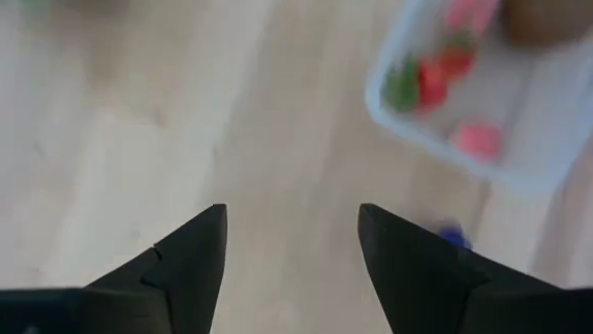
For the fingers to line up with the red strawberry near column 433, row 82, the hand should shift 0.101 metres to the right.
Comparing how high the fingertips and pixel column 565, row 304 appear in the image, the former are higher.
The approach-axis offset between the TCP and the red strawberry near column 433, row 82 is 0.131 metres.
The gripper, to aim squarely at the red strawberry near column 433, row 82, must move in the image up.
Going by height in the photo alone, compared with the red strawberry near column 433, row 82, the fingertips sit lower.
